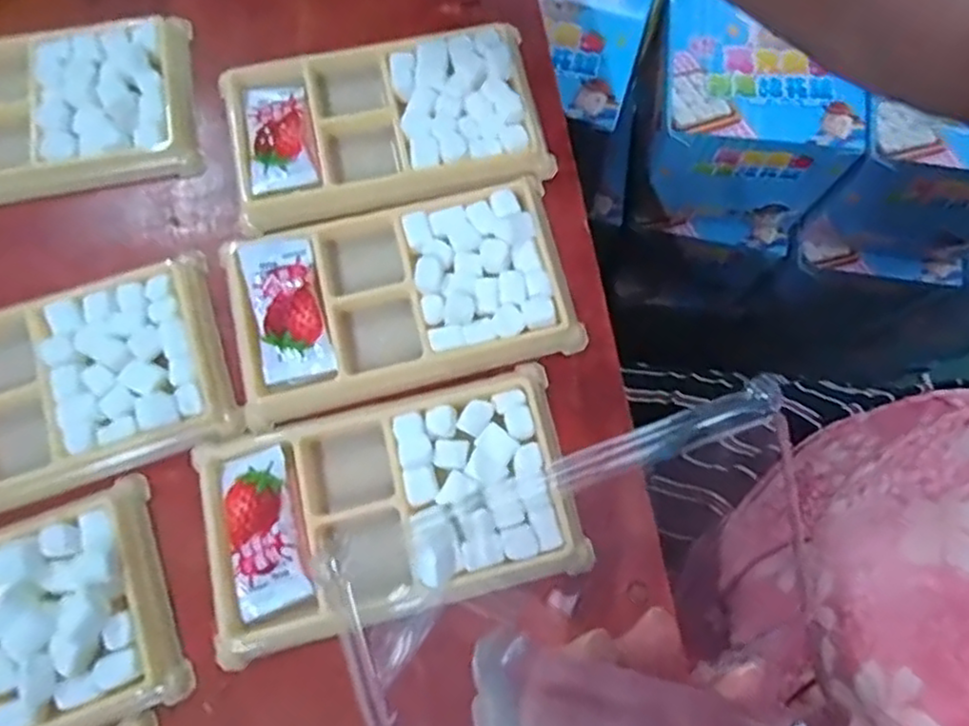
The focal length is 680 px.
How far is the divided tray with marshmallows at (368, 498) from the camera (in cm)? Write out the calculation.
Edges: (206, 549), (560, 453)
True span ≈ 13.7 cm
Span in the image = √((560 − 206)² + (549 − 453)²) = 367 px
Distance = focal length × true span ÷ span in the image = 680 × 13.7 ÷ 367 = 25.4 cm
